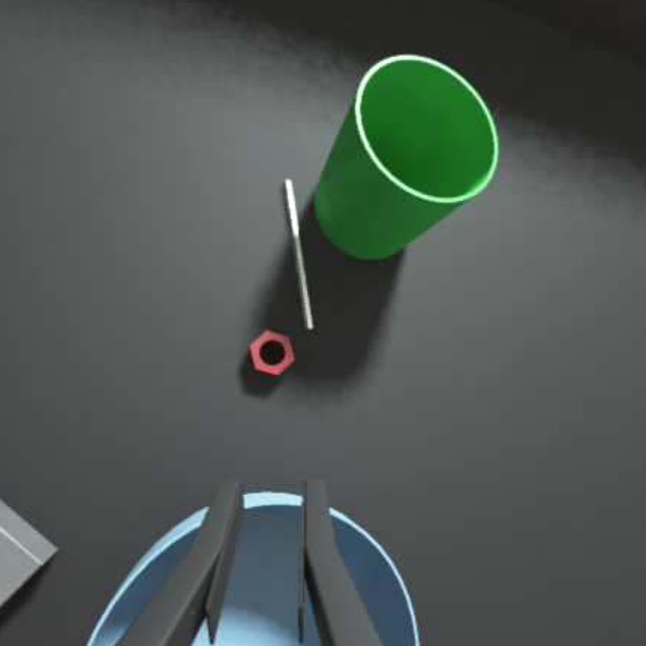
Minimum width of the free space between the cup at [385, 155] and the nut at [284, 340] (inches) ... 2.4
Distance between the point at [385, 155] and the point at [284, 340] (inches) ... 4.9
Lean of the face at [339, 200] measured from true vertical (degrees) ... 2
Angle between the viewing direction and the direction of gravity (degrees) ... 21
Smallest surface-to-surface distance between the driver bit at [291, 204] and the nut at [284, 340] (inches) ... 0.5
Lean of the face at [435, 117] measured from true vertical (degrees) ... 1
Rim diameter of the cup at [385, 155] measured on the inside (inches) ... 2.5
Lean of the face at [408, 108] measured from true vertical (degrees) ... 1
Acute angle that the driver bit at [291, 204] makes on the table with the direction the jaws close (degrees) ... 81
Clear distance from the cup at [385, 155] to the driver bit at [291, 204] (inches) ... 0.5
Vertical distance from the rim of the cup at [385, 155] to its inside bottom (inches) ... 2.5
